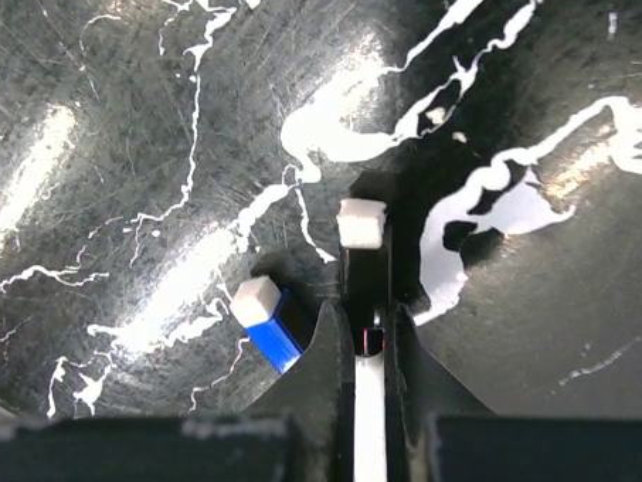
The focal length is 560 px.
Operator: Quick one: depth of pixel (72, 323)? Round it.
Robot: 0.19 meters
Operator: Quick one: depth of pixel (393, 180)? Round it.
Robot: 0.13 meters
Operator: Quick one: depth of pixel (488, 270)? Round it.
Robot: 0.14 meters
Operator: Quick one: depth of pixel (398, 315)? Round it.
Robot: 0.13 meters
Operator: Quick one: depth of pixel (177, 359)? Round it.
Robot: 0.19 meters
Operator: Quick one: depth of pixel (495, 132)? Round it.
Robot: 0.12 meters
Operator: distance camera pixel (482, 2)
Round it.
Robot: 0.11 meters
